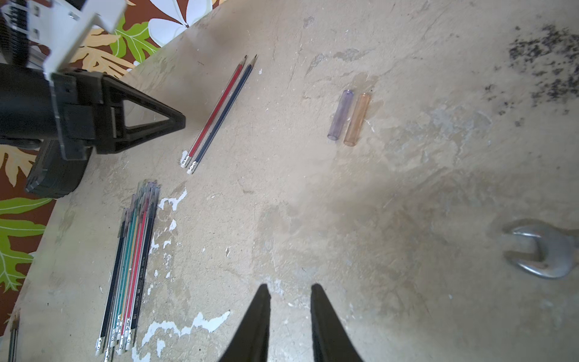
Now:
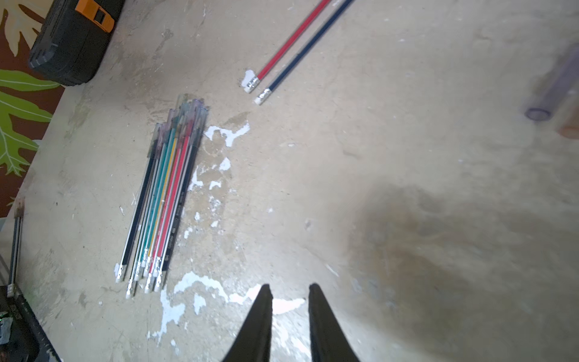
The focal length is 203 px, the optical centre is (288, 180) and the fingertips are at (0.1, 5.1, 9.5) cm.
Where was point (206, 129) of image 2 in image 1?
[159, 202]
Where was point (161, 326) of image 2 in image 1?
out of view
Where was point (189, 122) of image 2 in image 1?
[146, 200]
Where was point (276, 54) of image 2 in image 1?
[200, 135]
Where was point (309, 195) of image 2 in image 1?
[226, 229]
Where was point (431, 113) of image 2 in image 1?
[286, 151]
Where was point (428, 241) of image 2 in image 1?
[294, 236]
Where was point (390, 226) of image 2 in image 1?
[273, 234]
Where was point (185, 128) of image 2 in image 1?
[143, 205]
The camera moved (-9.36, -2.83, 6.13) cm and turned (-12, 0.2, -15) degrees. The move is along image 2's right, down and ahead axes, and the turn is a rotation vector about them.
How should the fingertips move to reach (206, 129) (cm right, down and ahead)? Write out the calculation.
In image 1: (159, 202)
Lens distortion: small
Corrected for the turn = (159, 202) rotated by (12, -0.2, 15) degrees = (160, 125)
Parallax in x = 160 - 206 = -46 px
Pixels from centre = 160 - 288 = -128 px
Depth = (focal length × move right - pixels from centre × move ahead) / parallax = (203 × (-9.36) - (-128) × 6.13) / (-46) = (-1900.08 - (-784.64)) / (-46) = -1115.44 / (-46) = 24.2 cm
Right of the camera ≈ -9.8 cm
Down from the camera ≈ -5.7 cm
From the fingertips = (right, down, depth) - fingertips = (-9.8, -5.7, 24.2) - (0.1, 5.1, 9.5) = (-9.9, -10.8, 14.7) cm
Between the fingers? no
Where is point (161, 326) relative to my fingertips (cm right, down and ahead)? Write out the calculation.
In image 1: out of view, so can't triangulate
Depth ≈ 20.6 cm
Right of the camera ≈ -12.9 cm
Down from the camera ≈ 13.8 cm
From the fingertips = (right, down, depth) - fingertips = (-12.9, 13.8, 20.6) - (0.1, 5.1, 9.5) = (-13.0, 8.7, 11.1) cm
Between the fingers? no
